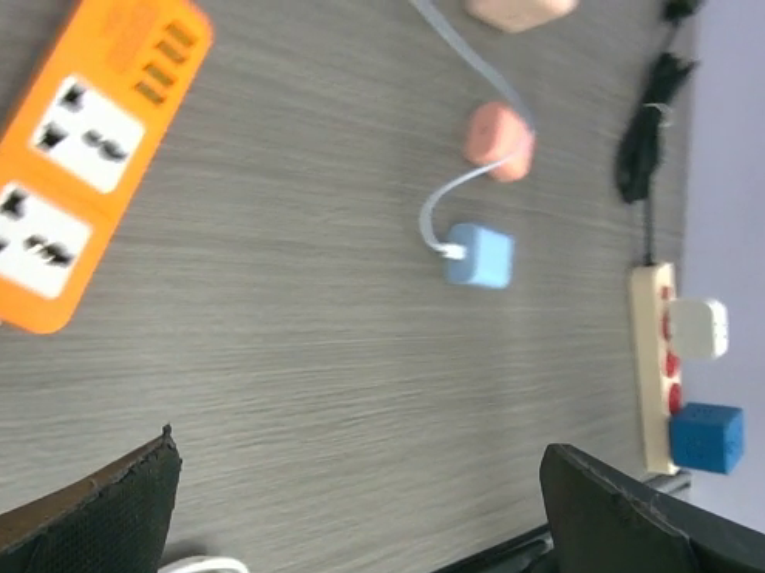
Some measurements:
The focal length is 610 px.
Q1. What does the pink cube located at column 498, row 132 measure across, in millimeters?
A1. 51 millimeters

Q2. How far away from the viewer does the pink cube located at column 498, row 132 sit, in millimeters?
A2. 429 millimeters

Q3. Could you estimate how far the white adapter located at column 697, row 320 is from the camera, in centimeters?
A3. 62.0 centimeters

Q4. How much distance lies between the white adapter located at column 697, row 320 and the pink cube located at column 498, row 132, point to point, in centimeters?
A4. 33.1 centimeters

